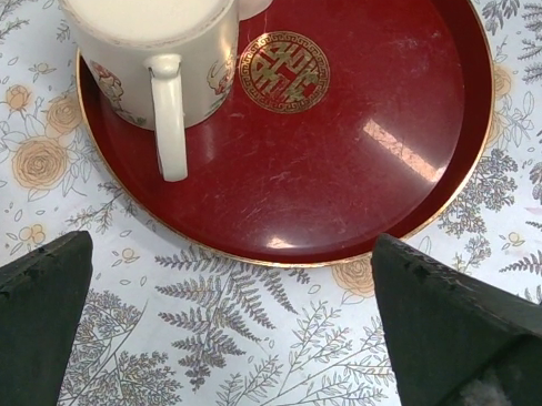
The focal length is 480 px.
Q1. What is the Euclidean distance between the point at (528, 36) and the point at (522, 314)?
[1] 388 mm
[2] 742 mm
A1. 1

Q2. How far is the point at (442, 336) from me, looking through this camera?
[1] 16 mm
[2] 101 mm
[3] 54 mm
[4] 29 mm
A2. 2

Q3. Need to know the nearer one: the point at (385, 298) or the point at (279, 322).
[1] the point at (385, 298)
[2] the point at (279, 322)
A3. 1

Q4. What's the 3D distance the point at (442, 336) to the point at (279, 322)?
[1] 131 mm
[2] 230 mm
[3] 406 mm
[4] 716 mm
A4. 2

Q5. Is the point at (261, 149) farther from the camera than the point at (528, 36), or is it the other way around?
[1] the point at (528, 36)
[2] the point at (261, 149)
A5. 1

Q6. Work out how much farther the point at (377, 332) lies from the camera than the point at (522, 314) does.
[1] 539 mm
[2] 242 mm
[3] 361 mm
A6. 2

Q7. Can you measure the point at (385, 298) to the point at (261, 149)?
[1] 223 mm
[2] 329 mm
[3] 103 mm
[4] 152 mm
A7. 1

